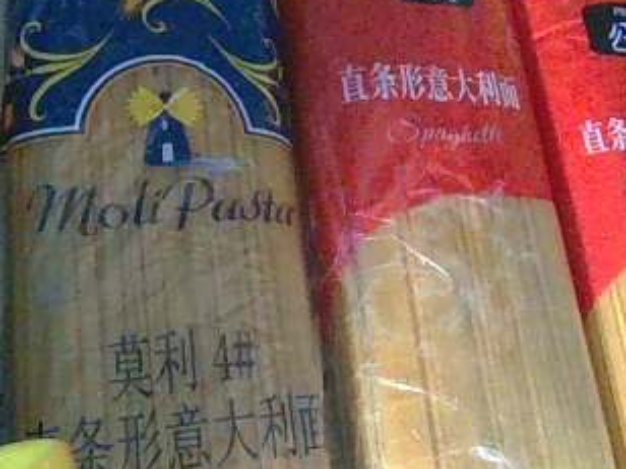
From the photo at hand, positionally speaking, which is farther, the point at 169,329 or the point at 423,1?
the point at 423,1

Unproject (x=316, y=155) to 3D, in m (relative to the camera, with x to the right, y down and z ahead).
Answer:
(0.001, -0.023, 0.225)

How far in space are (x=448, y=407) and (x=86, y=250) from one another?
99mm

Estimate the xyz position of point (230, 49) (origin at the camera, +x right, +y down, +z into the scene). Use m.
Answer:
(-0.023, -0.051, 0.217)

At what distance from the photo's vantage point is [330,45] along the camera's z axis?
23.0 centimetres

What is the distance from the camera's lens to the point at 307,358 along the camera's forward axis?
20.0cm

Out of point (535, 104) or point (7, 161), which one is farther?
point (535, 104)

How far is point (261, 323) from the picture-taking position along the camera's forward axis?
0.645 ft

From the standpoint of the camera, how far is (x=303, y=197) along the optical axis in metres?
0.23

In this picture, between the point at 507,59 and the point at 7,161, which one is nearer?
the point at 7,161

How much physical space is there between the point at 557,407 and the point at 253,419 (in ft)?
0.28

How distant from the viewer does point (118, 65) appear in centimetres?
20.6

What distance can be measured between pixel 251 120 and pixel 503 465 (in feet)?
0.37

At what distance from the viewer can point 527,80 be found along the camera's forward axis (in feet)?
0.86

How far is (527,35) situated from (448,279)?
0.10 meters

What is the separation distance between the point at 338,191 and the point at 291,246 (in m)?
0.02

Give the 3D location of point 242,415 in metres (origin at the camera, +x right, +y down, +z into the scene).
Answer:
(-0.016, 0.042, 0.187)

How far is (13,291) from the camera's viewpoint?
0.19 metres

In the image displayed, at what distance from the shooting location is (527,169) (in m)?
0.24

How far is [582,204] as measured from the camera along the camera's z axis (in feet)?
0.81
